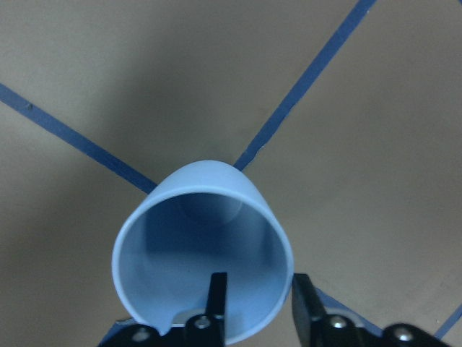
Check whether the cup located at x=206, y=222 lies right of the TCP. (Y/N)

N

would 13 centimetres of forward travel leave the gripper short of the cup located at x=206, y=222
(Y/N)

N

